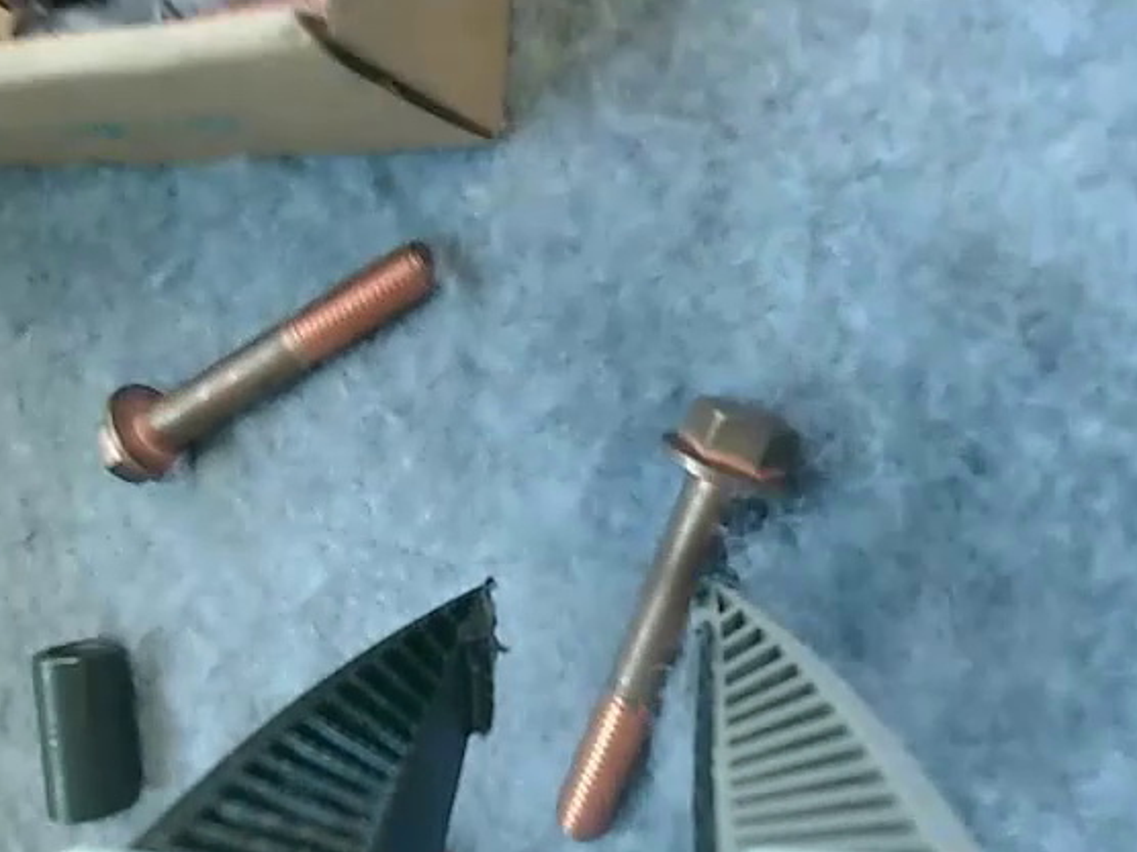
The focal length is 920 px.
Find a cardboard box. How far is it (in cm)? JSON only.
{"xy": [176, 88], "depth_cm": 12.6}
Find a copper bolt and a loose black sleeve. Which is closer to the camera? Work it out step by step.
Copper bolt: at (663, 597), depth ≈ 13.9 cm
Loose black sleeve: at (86, 726), depth ≈ 18.7 cm
Depths: 13.9 < 18.7
Closer: copper bolt
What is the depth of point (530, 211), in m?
0.151
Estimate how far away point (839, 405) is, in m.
0.133
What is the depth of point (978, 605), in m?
0.128
